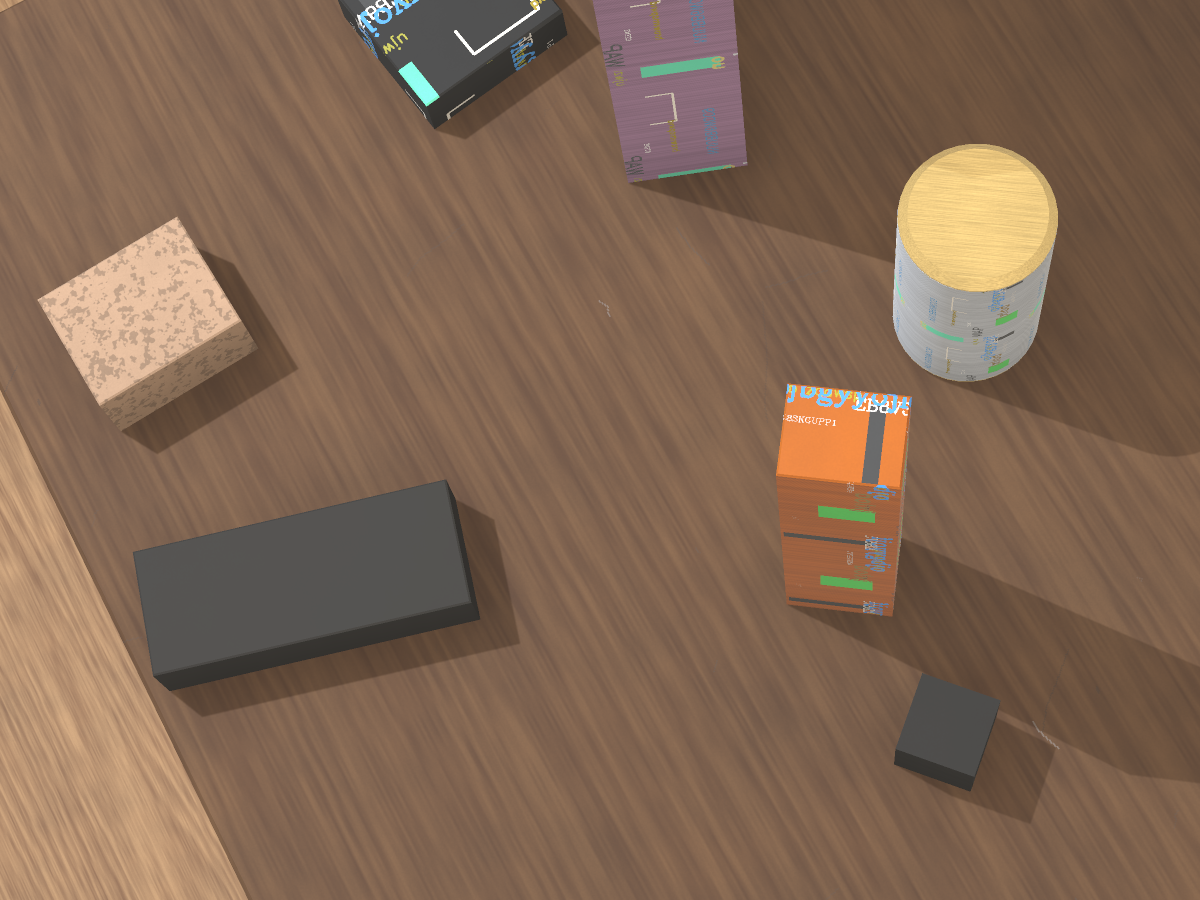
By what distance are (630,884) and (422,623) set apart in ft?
0.480

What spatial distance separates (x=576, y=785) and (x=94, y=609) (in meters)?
0.856

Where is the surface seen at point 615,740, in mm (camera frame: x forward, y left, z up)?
(1169, -7, -128)

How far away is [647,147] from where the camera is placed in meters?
1.213

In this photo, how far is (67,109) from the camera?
1286mm

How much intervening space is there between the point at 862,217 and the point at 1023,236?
151 millimetres

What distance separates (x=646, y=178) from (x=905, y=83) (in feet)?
0.427

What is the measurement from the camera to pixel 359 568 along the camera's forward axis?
1.170 m

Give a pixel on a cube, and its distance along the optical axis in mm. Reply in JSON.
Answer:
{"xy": [946, 732], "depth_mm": 1123}

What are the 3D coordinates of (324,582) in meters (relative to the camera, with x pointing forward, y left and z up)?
(1.169, 0.121, -0.058)

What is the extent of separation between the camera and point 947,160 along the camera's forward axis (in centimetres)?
110.7

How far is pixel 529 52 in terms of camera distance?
1.263m

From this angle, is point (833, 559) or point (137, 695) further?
point (137, 695)

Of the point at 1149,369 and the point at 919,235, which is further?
the point at 1149,369

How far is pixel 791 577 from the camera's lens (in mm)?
1134

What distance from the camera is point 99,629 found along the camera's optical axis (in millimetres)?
1936

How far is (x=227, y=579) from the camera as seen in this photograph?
1.174 meters
